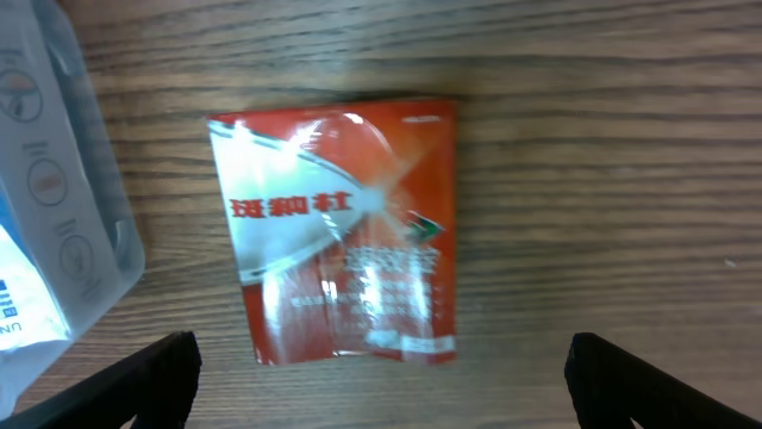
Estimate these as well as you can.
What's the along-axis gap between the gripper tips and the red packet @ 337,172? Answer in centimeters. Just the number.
3.3
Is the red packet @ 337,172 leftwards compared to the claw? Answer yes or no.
yes
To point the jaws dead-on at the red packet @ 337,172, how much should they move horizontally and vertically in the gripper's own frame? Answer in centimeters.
left 1.1; up 3.6
